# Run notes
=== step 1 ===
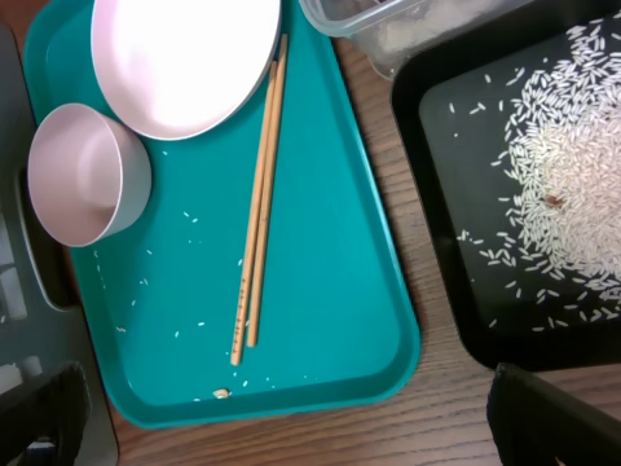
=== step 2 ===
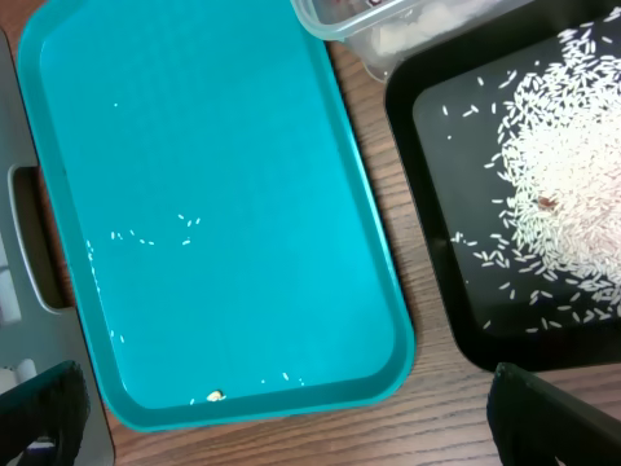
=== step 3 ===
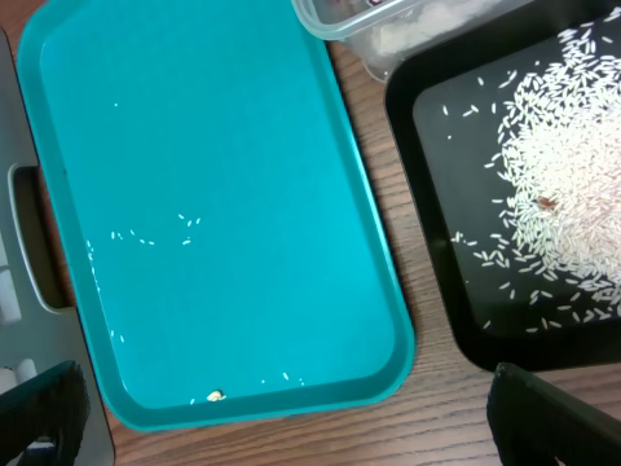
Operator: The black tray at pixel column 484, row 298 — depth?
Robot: 27.3 cm
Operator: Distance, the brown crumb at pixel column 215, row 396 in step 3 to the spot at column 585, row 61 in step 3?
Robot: 35.3 cm
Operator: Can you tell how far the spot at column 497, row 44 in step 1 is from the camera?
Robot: 24.6 cm
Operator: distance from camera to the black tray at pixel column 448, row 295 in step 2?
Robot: 27.2 cm
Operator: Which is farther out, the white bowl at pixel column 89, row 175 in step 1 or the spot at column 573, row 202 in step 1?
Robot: The white bowl at pixel column 89, row 175 in step 1
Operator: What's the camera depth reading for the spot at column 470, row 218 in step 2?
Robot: 27.3 cm
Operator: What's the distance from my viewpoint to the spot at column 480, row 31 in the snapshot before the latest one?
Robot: 23.2 cm
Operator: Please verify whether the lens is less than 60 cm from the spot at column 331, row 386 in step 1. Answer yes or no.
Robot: Yes
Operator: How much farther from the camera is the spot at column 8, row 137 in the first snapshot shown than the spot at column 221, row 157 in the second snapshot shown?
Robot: 6.1 cm
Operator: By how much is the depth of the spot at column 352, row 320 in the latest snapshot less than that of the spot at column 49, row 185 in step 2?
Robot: 9.1 cm
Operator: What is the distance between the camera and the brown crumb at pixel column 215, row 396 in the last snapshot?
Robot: 35.5 cm
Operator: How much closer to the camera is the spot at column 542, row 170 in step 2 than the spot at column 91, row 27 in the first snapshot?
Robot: 12.8 cm
